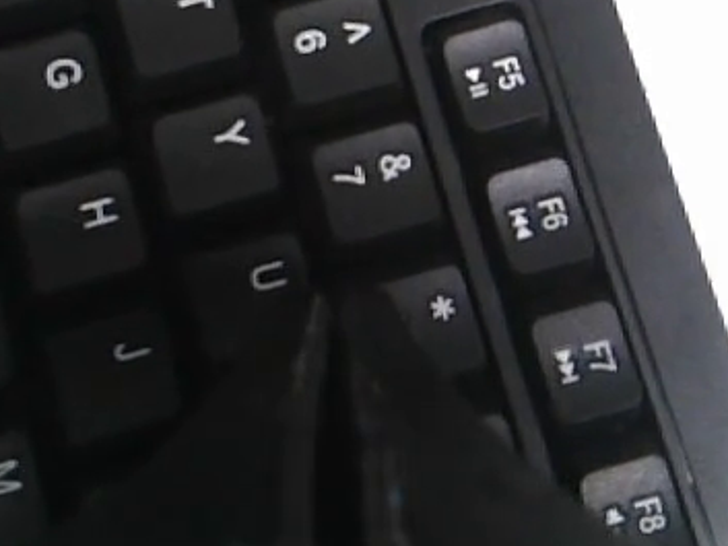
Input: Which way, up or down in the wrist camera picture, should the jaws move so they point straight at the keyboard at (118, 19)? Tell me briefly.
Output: Head up to aim at the keyboard at (118, 19).
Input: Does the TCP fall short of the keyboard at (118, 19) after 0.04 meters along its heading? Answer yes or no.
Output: No.
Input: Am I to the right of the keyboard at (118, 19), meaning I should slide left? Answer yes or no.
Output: Yes.
